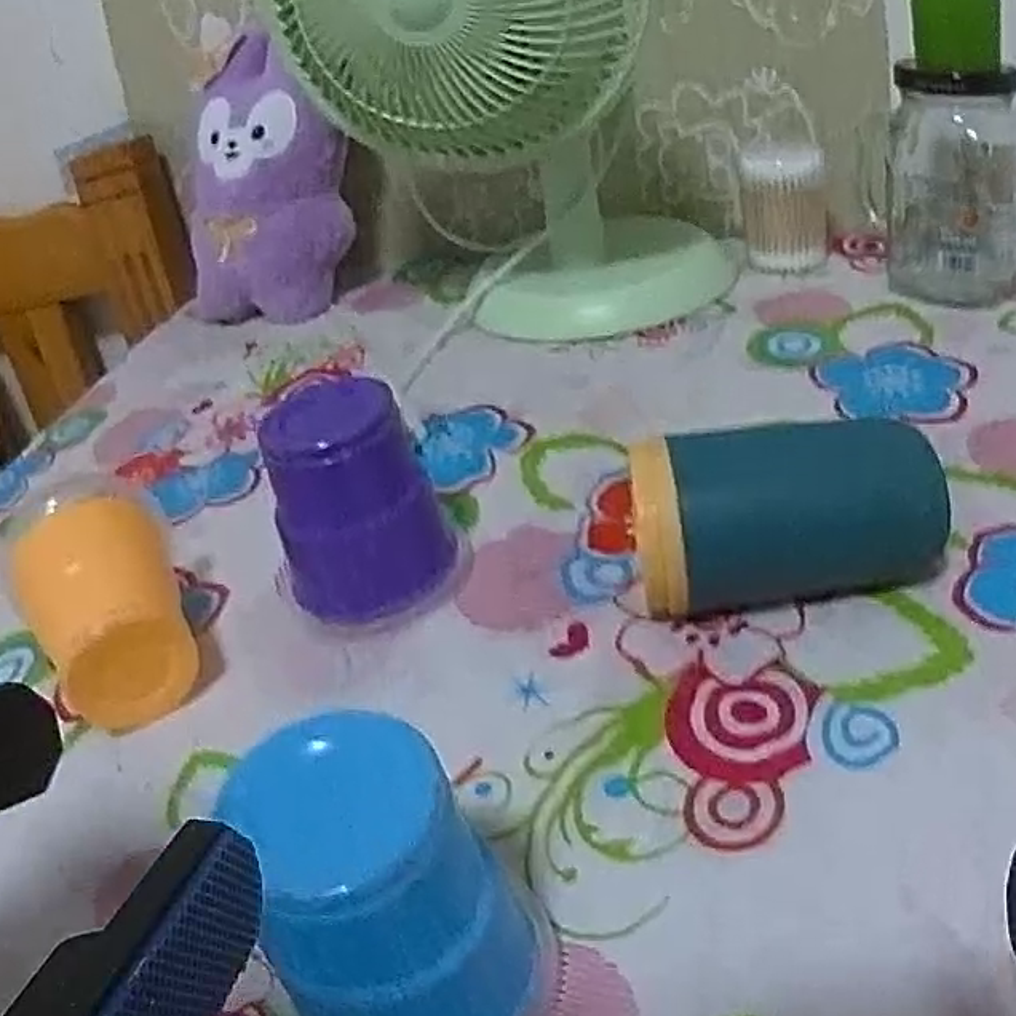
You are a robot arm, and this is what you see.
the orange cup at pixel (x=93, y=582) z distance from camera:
32.0 centimetres
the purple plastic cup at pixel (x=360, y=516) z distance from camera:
34.4 centimetres
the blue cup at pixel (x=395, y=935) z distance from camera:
19.1 centimetres
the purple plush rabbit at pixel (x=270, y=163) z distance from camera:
60.6 centimetres
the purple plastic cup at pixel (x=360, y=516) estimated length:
9.3 centimetres
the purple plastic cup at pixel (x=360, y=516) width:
5.9 centimetres
